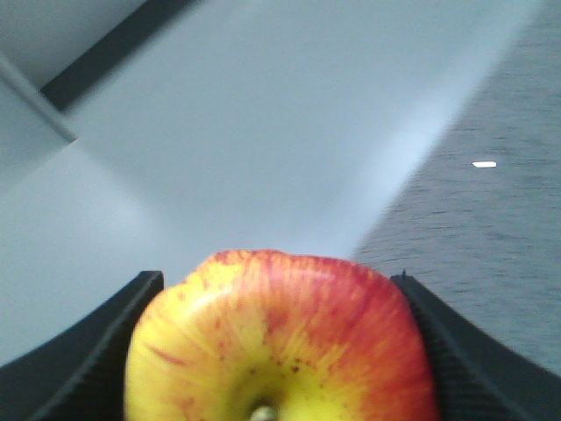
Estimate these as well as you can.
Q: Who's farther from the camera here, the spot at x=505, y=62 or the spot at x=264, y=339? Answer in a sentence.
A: It's the spot at x=505, y=62.
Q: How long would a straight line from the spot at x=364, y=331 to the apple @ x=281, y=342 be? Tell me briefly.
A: Estimated: 16 mm.
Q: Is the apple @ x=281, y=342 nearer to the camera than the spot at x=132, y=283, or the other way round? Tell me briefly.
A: The apple @ x=281, y=342, by the look of it.
